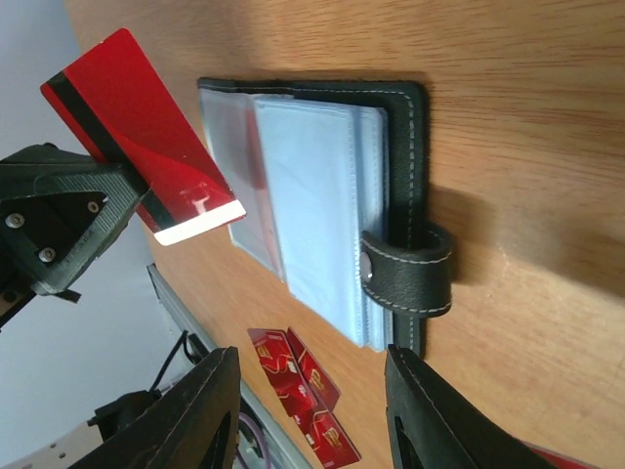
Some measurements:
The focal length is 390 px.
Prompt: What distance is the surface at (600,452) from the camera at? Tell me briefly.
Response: The camera is separated from the surface at (600,452) by 0.100 metres.

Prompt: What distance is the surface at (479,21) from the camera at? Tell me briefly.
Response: The camera is separated from the surface at (479,21) by 0.084 metres.

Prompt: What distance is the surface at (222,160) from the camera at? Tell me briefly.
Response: The camera is separated from the surface at (222,160) by 0.209 metres.

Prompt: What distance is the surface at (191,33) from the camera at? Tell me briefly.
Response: The camera is separated from the surface at (191,33) by 0.205 metres.

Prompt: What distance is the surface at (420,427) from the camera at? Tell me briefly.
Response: The camera is separated from the surface at (420,427) by 0.070 metres.

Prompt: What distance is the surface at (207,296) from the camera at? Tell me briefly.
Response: The camera is separated from the surface at (207,296) by 0.409 metres.

